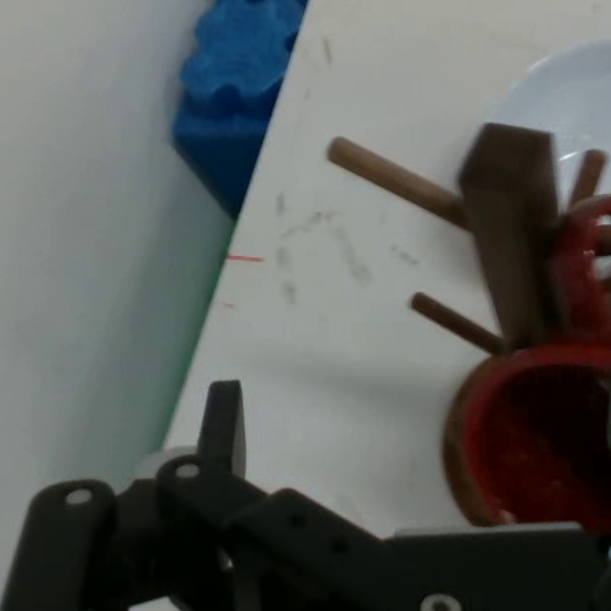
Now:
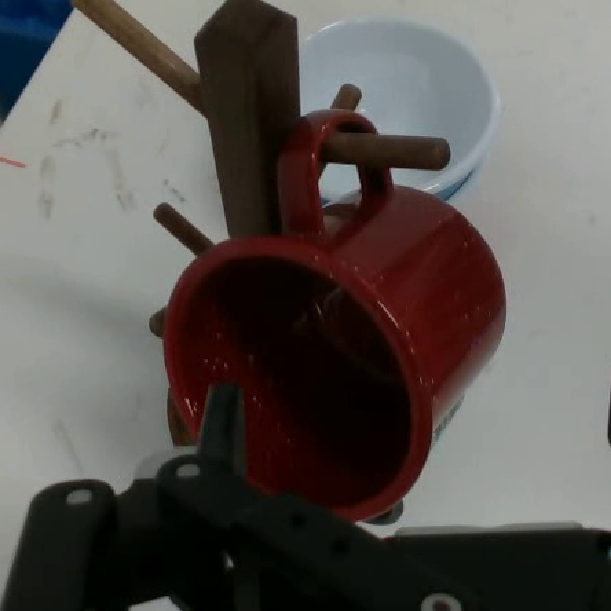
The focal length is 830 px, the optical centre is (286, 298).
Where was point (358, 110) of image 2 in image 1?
[580, 141]
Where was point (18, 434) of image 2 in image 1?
hidden
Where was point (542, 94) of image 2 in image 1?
out of view
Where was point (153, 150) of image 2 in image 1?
[376, 220]
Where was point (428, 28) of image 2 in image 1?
out of view
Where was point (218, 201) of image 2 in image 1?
[449, 257]
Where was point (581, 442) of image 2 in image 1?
out of view
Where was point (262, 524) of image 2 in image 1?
on the gripper
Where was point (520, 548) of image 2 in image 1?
on the gripper
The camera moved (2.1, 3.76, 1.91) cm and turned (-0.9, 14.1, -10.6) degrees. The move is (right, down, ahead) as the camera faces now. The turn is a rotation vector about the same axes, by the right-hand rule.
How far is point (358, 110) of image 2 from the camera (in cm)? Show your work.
In image 1: (580, 141)
Lens distortion: small
Corrected for the turn = (580, 141) rotated by (0.9, -14.1, 10.6) degrees = (389, 172)
Shift in y = 172 - 110 = 62 px
Pixels from centre = 172 - 298 = -126 px
Depth = (focal length × move down - pixels from centre × move ahead) / shift = (830 × 3.76 - (-126) × 1.91) / 62 = (3120.8 - (-240.66)) / 62 = 3361.46 / 62 = 54.2 cm
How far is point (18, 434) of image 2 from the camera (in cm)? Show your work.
In image 1: hidden, so can't triangulate
Depth ≈ 51.3 cm
